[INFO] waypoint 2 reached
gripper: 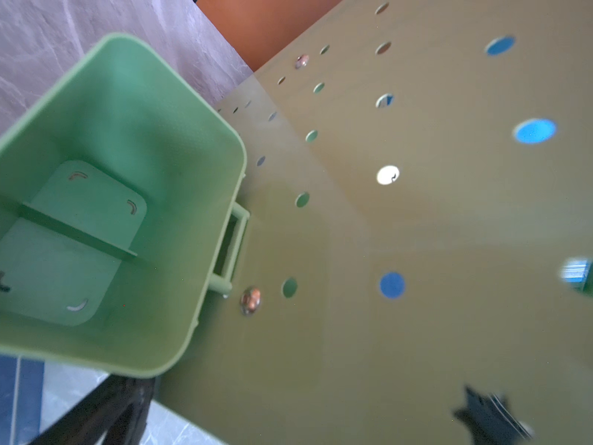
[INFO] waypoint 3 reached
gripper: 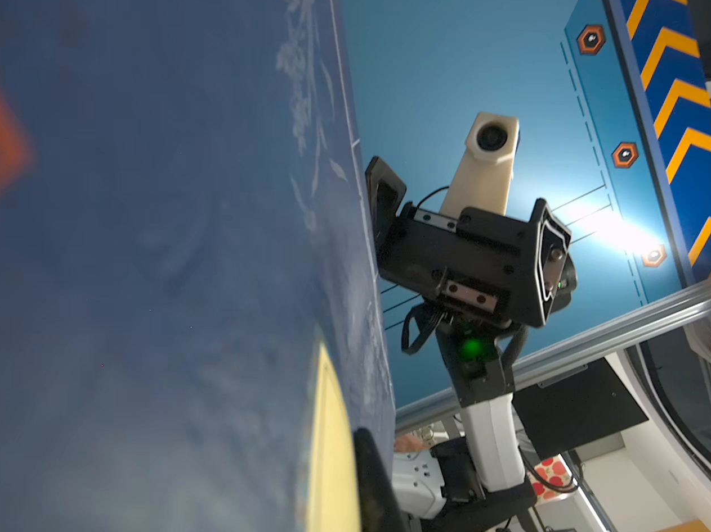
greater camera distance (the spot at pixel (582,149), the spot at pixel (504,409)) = spot at pixel (582,149)
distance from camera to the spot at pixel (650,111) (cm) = 66.1
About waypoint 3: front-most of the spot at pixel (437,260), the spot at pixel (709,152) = spot at pixel (437,260)
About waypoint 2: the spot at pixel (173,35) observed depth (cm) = 21.6
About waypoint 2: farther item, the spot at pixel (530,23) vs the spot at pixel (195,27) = spot at pixel (195,27)
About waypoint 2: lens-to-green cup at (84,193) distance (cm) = 13.7
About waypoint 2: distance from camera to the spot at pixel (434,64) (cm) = 9.5
